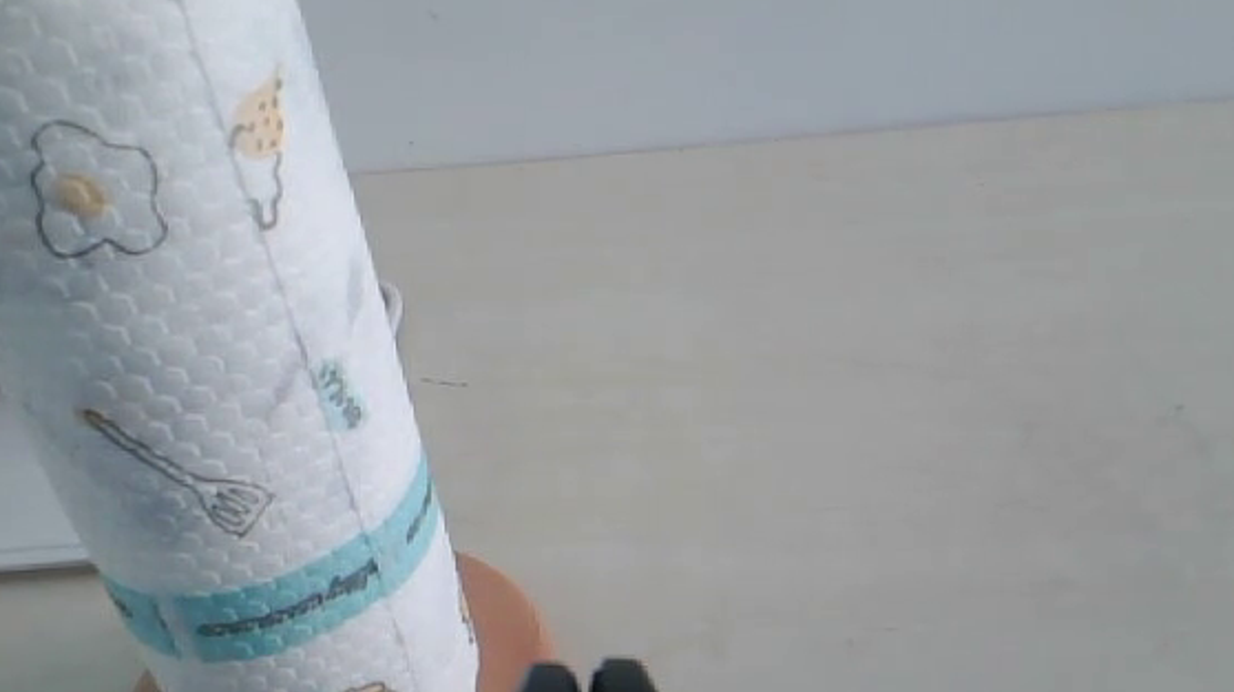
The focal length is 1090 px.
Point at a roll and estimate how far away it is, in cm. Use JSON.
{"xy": [200, 388], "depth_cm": 18.7}
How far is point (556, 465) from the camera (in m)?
0.425
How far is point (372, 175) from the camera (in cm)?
68.5
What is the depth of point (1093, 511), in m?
0.368
